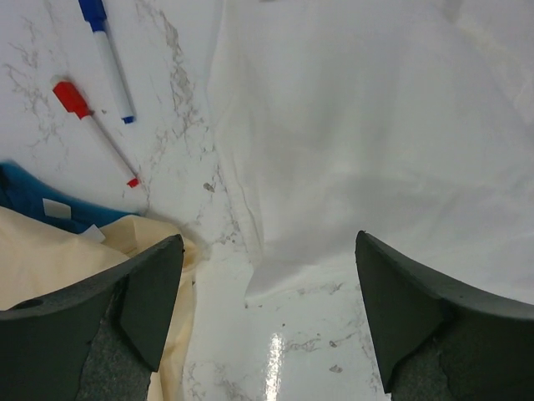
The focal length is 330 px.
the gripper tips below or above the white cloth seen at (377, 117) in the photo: below
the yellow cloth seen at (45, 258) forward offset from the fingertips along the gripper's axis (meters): 0.05
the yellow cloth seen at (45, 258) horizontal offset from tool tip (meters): 0.19 to the left
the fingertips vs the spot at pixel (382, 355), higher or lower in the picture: higher
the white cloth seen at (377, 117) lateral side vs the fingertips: right
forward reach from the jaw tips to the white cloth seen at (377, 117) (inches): 4
